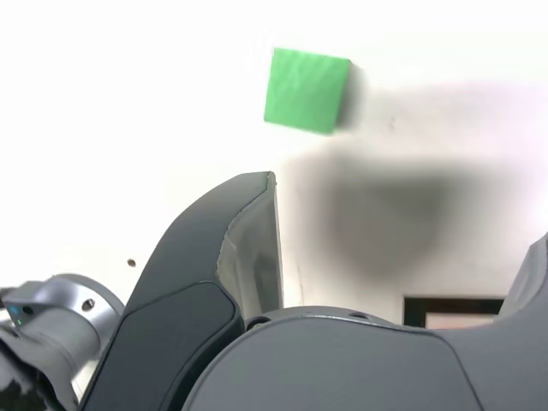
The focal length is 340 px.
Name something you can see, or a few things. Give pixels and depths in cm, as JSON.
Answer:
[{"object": "green cube", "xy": [306, 90], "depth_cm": 17.3}]

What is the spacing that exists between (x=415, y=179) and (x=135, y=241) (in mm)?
230

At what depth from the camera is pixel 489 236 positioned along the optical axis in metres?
0.226

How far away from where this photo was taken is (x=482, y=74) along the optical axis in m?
0.189

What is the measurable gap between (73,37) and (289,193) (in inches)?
7.29

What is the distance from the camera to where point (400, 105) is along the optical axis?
20.4cm

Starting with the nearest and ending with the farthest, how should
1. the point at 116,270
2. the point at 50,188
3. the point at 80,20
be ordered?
the point at 80,20, the point at 50,188, the point at 116,270

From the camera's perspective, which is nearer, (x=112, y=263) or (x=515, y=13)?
(x=515, y=13)

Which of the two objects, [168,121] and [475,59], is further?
[168,121]

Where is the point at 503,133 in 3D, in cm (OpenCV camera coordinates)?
(13.9, -4.4, 19.9)

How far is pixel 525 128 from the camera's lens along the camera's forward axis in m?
0.195

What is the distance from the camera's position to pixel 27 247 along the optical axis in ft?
1.051

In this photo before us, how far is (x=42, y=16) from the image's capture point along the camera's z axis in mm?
227

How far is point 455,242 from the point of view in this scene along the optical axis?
0.763 feet

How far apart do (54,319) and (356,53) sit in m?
0.328

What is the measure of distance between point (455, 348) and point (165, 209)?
245 mm

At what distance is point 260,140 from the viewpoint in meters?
0.231

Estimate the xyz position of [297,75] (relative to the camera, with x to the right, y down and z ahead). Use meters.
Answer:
(0.013, -0.067, 0.171)
